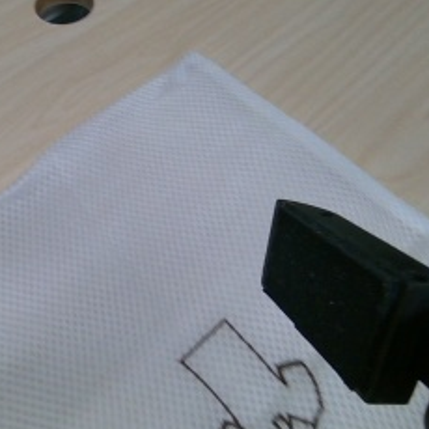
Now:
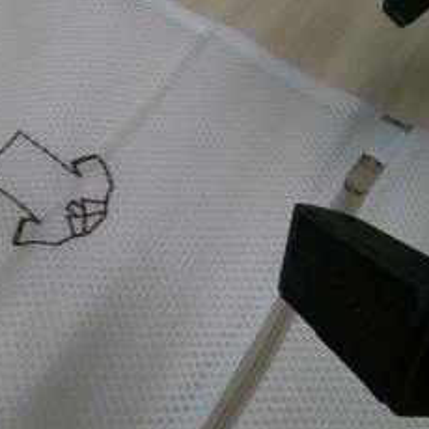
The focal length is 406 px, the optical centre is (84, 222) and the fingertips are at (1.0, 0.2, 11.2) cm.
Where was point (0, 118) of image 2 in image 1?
[207, 301]
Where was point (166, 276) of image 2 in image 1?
out of view
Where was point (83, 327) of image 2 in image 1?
out of view
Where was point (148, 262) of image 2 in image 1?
out of view
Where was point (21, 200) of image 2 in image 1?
[225, 400]
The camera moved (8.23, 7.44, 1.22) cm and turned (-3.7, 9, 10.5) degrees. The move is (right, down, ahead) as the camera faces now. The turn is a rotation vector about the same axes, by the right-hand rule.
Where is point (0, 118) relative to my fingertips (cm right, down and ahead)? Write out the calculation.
Match in image 1: (207, 301)
Lens distortion: small
Without the rotation = (207, 301) rotated by (3.7, -9, -10.5) degrees = (149, 255)
Disparity in x = 149 - 0 = 149 px
Pixels from centre = 149 - 84 = 65 px
Depth = (focal length * move right - pixels from centre * move ahead) / disparity = (406 * 8.23 - 65 * 1.22) / 149 = (3341.38 - 79.3) / 149 = 3262.08 / 149 = 21.9 cm
Right of the camera = (x - centre x) * depth / focal length = (0 - 84) * 21.9 / 406 = -4.5 cm
Down from the camera = (y - centre y) * depth / focal length = (118 - 222) * 21.9 / 406 = -5.6 cm
From the fingertips = (right, down, depth) - fingertips = (-4.5, -5.6, 21.9) - (1.0, 0.2, 11.2) = (-5.5, -5.8, 10.7) cm
Between the fingers? no
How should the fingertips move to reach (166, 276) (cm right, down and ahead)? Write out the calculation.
Match in image 1: out of view, so can't triangulate
Depth by eye ~ 19.0 cm
Right of the camera = (x - centre x) * depth / focal length = (166 - 84) * 19.0 / 406 = 3.8 cm
Down from the camera = (y - centre y) * depth / focal length = (276 - 222) * 19.0 / 406 = 2.5 cm
From the fingertips = (right, down, depth) - fingertips = (3.8, 2.5, 19.0) - (1.0, 0.2, 11.2) = (2.8, 2.3, 7.8) cm
Between the fingers? no
